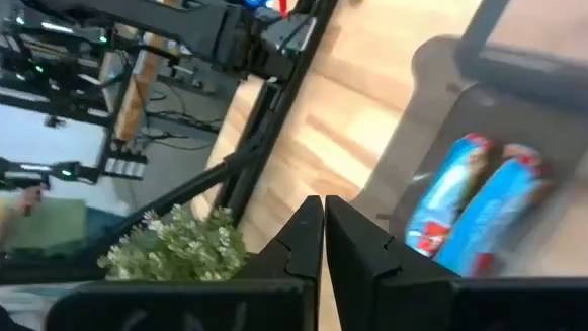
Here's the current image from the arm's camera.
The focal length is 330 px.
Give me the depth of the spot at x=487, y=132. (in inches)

About 11.3 inches.

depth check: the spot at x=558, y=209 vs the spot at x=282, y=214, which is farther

The spot at x=282, y=214.

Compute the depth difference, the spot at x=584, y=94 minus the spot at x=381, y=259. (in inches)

About 6.9 inches.

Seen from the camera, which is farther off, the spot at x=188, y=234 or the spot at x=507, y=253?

The spot at x=188, y=234.

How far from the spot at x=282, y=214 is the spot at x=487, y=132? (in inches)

About 11.4 inches.

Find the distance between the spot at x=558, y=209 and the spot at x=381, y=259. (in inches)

About 9.9 inches.

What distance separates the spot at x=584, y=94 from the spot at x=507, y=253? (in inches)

About 5.3 inches.

